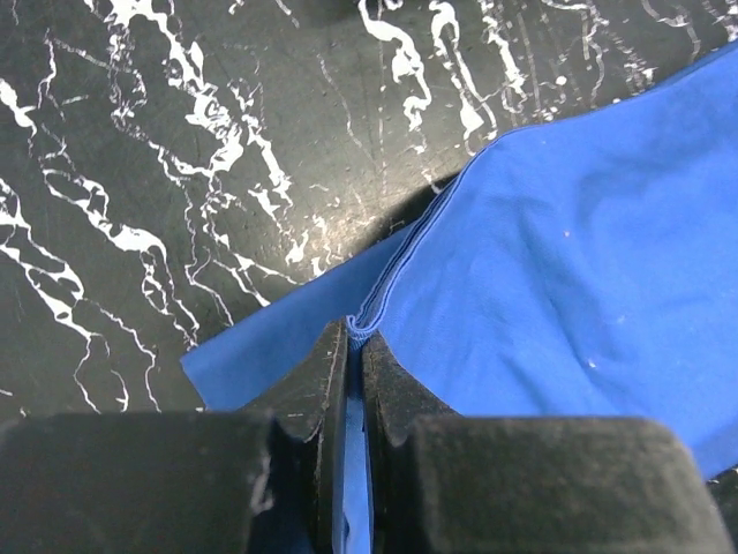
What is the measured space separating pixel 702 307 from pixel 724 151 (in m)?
0.11

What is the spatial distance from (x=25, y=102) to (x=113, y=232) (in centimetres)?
9.5

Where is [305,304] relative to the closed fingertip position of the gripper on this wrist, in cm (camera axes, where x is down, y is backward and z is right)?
(-0.3, -14.4, -3.4)

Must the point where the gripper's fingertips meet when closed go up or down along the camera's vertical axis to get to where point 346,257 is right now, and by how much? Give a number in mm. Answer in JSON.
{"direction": "up", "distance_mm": 34}

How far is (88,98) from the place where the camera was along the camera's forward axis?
0.28m

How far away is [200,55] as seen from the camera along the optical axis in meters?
0.29

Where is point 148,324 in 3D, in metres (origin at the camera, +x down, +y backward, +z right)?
(0.029, -0.287, -0.136)

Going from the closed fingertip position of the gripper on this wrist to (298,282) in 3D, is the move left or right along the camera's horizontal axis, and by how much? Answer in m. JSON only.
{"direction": "left", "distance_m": 0.040}

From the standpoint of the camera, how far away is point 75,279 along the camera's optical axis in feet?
0.92

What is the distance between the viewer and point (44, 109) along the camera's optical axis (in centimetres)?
27.7

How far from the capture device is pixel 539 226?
0.29m

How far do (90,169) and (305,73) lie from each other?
15.2 centimetres

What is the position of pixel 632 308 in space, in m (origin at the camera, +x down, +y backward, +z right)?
(0.019, -0.295, 0.179)

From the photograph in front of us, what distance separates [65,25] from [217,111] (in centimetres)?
10.4

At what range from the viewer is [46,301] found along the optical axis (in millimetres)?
277

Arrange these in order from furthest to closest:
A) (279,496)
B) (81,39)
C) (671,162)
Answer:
(671,162), (81,39), (279,496)

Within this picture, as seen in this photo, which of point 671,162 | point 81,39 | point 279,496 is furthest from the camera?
point 671,162

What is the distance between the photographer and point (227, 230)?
0.30 m

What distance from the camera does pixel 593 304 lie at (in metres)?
0.29

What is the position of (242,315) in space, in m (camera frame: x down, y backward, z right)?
(0.023, -0.297, -0.077)

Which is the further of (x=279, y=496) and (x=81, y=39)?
(x=81, y=39)

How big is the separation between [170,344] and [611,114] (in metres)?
0.33

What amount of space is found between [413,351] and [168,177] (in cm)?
19.0

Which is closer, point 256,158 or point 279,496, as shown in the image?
point 279,496

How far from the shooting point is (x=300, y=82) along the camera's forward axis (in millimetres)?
304

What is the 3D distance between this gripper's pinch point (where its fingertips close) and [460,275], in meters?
0.15
